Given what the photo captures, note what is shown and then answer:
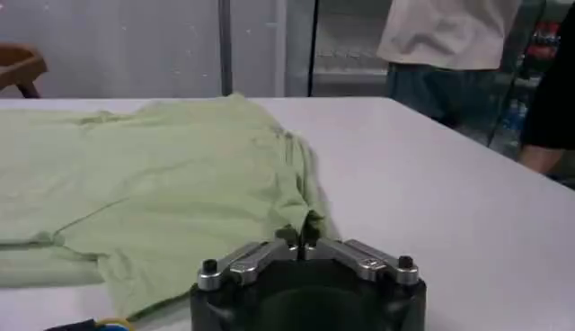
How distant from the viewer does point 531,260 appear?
225mm

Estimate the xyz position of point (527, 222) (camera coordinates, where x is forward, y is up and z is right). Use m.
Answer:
(0.267, -0.046, 0.215)

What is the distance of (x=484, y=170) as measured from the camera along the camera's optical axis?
353mm

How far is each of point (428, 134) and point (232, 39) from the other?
150.1cm

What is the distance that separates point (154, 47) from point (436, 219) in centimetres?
175.6

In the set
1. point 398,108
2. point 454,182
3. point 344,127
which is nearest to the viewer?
point 454,182

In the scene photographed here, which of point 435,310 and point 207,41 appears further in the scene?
point 207,41

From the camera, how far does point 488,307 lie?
0.19 metres

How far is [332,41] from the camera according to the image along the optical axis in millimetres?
1609

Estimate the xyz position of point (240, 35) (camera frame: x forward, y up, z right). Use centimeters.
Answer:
(167.1, 76.4, -28.6)

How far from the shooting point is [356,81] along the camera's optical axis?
5.424 feet

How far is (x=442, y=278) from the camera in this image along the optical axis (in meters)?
0.20

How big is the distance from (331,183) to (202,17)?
1.62 m

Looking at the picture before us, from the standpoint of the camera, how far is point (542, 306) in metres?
0.19

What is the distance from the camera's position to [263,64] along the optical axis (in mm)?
1767

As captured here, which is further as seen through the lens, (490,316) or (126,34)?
(126,34)

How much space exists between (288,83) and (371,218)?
4.218 feet
